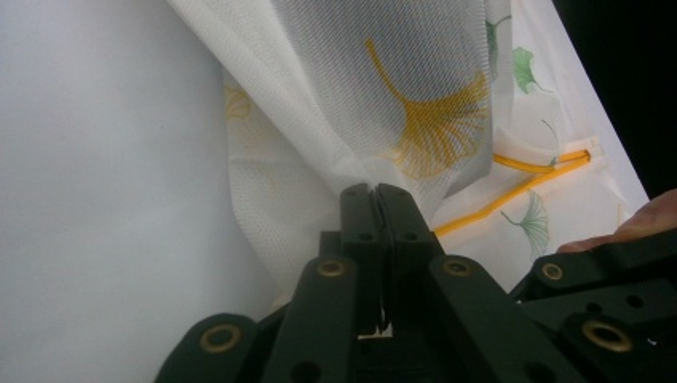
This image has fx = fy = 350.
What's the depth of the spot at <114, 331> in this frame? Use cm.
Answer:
The depth is 12.1 cm.
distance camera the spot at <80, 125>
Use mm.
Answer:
Looks like 130 mm.
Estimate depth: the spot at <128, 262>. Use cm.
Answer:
Roughly 12.7 cm.
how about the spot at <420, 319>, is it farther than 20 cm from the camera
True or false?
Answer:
false
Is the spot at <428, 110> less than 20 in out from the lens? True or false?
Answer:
true
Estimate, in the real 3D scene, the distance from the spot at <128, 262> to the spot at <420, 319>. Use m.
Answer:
They're about 0.106 m apart.
